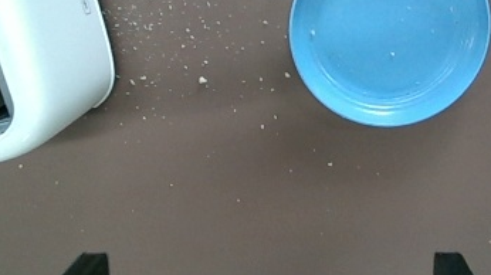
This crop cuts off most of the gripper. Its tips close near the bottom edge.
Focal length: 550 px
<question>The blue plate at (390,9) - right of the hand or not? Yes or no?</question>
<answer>yes</answer>
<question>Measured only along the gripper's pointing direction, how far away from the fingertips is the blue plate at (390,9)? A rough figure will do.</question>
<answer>40 cm</answer>
